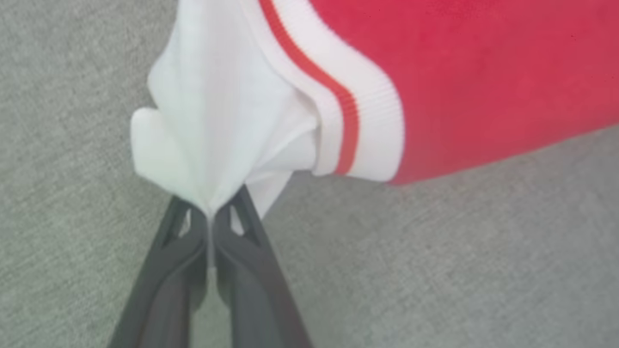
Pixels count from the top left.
Which is at a greater distance from the camera, the point at (26, 242) or the point at (481, 209)? Reply in plain English.
As for the point at (26, 242) and the point at (481, 209), the farther away is the point at (481, 209).
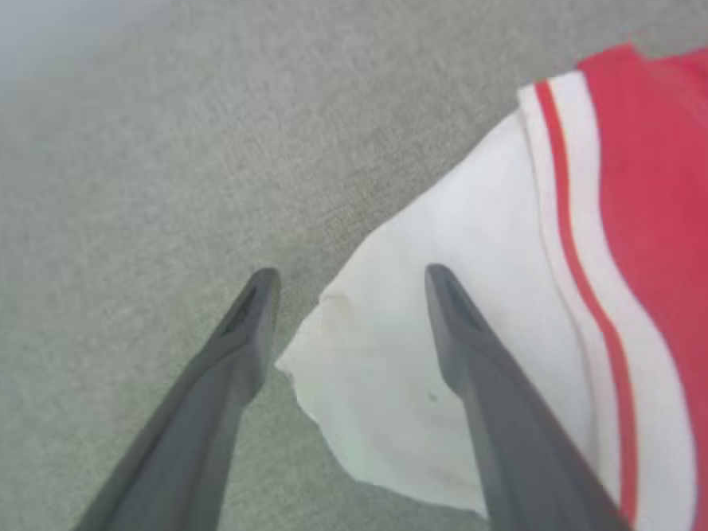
Which is at a greater distance from the camera, the point at (82, 303) or the point at (304, 428)? Reply in plain English.
As for the point at (82, 303) and the point at (304, 428), the farther away is the point at (82, 303).
